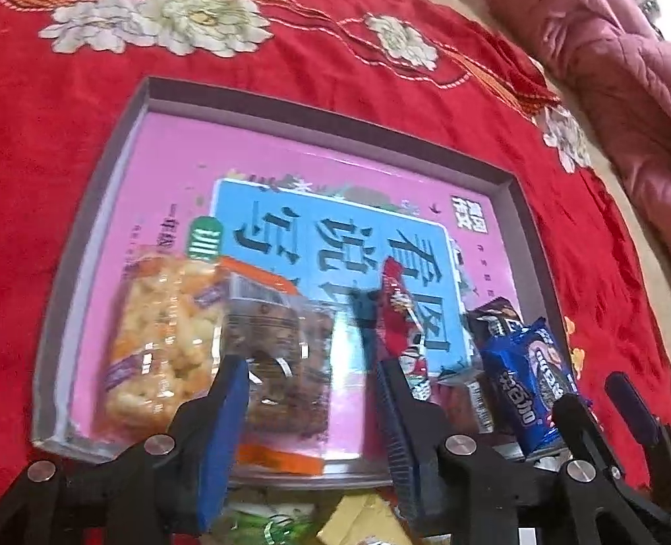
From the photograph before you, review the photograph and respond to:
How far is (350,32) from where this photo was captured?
36.6 cm

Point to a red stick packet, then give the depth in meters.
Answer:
(395, 312), 0.213 meters

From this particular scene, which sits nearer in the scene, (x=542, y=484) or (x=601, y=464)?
(x=542, y=484)

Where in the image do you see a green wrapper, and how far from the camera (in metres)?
[263, 530], 0.142 metres

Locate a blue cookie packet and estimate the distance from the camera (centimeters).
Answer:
(527,378), 19.5 centimeters

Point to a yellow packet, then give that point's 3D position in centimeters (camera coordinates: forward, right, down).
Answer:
(376,543), at (14.6, 1.9, 11.6)

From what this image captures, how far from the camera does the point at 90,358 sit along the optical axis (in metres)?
0.16

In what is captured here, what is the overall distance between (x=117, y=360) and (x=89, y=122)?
165mm

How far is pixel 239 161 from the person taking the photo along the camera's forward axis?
0.818 ft

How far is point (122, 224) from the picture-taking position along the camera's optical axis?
0.650 feet

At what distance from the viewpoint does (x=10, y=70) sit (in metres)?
0.20

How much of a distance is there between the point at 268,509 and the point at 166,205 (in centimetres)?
17.0

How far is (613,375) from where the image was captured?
0.712 feet

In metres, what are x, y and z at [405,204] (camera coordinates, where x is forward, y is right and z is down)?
(0.289, 0.051, -0.049)

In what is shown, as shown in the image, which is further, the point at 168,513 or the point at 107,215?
the point at 107,215

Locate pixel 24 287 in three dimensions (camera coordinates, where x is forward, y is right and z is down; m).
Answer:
(0.159, -0.154, 0.009)

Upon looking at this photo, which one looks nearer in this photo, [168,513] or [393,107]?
[168,513]

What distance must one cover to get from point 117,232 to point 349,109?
0.21 m

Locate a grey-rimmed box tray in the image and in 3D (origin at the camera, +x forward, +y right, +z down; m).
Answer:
[323,121], at (0.268, -0.008, -0.104)

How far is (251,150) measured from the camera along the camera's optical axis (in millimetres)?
257

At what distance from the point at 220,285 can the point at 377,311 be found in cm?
8.8

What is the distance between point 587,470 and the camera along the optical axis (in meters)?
0.07
